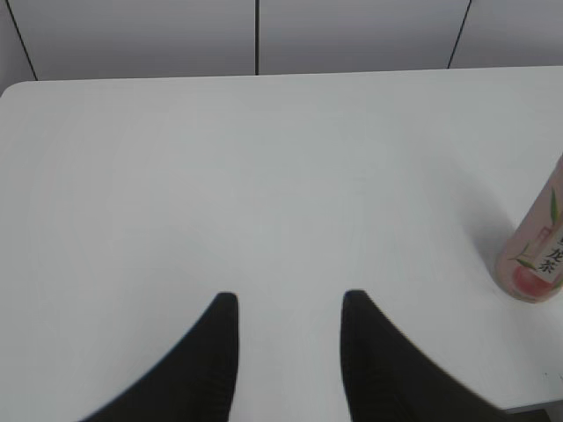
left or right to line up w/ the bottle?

right

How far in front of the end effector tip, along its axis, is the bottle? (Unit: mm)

212 mm

